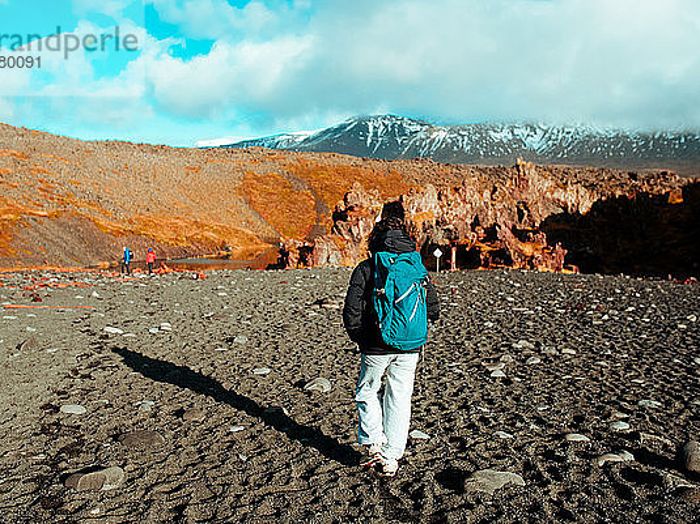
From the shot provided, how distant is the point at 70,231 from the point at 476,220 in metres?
48.8

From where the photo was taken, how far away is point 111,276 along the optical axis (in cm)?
3127

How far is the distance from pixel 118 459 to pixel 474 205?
39476mm

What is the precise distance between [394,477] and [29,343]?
29.9 feet

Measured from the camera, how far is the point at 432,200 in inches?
1705

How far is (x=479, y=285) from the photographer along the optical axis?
73.4ft

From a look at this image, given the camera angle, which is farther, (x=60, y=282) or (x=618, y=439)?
(x=60, y=282)

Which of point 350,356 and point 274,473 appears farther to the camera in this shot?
point 350,356

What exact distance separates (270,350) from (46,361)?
14.7 feet

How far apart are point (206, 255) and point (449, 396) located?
69.9 meters

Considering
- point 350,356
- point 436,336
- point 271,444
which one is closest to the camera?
point 271,444

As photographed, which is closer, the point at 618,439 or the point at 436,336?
the point at 618,439

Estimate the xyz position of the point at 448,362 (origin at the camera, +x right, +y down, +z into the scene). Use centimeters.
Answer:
(198, 204, 933)

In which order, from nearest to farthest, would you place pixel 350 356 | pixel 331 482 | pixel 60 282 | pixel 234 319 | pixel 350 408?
pixel 331 482 → pixel 350 408 → pixel 350 356 → pixel 234 319 → pixel 60 282

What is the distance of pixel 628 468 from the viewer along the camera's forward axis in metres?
4.88

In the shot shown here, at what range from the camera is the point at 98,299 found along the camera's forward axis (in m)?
17.7

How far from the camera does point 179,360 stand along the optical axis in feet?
31.7

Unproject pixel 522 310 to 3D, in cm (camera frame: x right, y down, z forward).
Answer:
(572, 161, 1532)

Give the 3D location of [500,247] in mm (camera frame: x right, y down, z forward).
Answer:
(10923, -1042, 33560)

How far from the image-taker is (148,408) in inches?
269

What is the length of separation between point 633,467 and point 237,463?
4277mm

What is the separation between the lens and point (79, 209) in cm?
7041

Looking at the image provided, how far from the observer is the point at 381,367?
481cm
